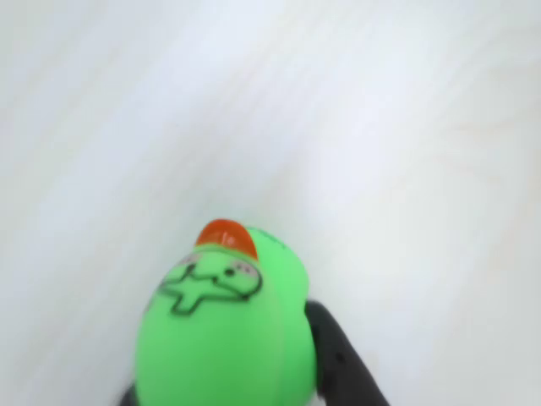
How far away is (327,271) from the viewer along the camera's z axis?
12.6 cm

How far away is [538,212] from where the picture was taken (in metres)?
0.13

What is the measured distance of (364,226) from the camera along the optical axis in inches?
5.14

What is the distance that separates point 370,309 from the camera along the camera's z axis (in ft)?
0.40

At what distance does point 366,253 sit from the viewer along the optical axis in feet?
0.42

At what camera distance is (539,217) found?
0.13 meters
